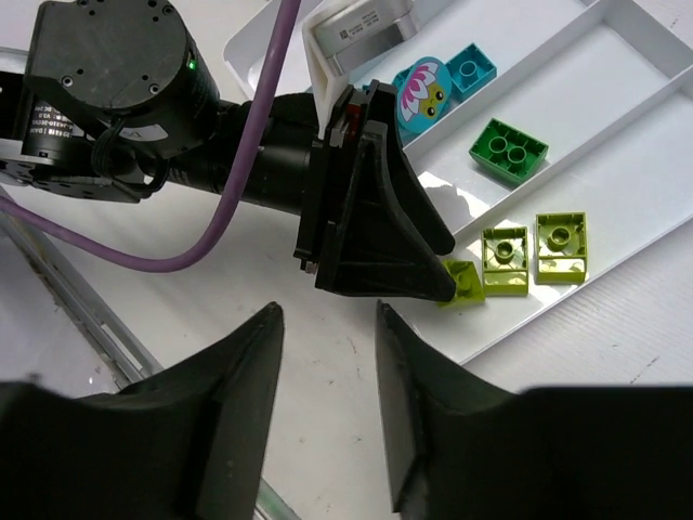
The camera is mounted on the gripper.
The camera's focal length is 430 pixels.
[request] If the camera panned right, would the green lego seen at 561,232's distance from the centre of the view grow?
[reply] No.
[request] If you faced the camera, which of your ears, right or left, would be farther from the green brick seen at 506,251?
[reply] Right.
